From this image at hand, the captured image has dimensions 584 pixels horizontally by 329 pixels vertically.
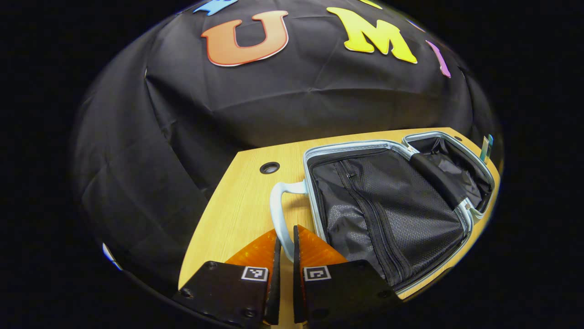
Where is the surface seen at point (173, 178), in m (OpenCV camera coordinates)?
(-0.380, 0.046, 0.352)

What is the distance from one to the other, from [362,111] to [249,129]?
1.196ft

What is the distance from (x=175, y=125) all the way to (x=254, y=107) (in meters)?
0.277

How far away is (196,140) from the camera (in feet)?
1.321

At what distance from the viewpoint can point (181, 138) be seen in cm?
37.1

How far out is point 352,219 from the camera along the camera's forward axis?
0.546 ft

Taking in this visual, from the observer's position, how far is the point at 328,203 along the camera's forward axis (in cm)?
18.9

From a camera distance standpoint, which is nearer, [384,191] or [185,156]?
[384,191]

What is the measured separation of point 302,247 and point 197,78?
508 mm

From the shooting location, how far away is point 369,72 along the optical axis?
30.8 cm

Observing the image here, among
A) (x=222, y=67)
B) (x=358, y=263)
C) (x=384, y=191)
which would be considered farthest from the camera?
(x=222, y=67)

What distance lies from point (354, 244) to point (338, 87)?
42.7 centimetres

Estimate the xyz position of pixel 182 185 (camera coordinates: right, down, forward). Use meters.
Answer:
(-0.363, 0.072, 0.381)

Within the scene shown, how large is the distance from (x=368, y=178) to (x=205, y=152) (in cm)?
48.4

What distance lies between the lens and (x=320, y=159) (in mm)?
270

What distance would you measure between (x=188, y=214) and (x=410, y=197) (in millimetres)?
610

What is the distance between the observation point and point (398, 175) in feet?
0.690

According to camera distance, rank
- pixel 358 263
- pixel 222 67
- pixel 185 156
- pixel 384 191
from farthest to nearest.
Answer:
pixel 185 156, pixel 222 67, pixel 384 191, pixel 358 263

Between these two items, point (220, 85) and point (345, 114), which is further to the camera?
point (345, 114)

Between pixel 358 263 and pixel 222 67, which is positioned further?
pixel 222 67

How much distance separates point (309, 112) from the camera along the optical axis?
396 mm

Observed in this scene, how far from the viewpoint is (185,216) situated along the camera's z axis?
373 millimetres

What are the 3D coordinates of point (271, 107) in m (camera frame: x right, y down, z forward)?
(-0.057, -0.191, 0.379)
